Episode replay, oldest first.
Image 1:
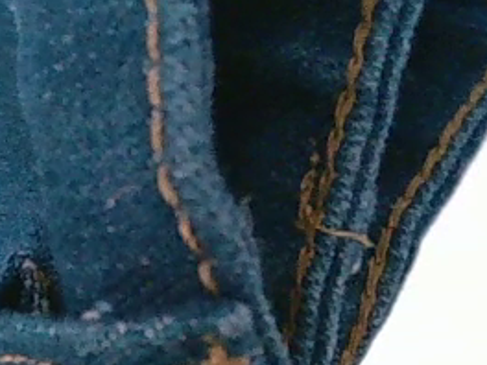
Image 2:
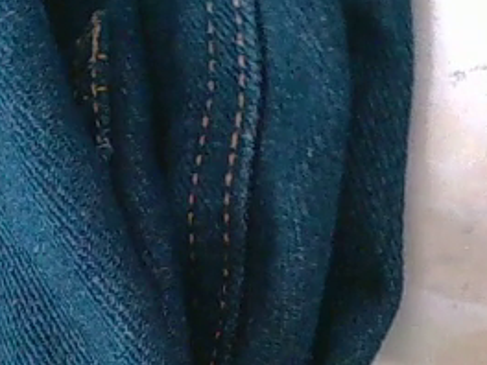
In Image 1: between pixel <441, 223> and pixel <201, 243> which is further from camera pixel <441, 223>
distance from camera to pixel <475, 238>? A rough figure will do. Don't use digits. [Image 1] twenty centimetres
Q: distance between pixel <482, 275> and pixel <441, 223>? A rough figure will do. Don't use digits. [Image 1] two centimetres
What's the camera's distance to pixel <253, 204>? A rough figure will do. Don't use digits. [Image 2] ten centimetres
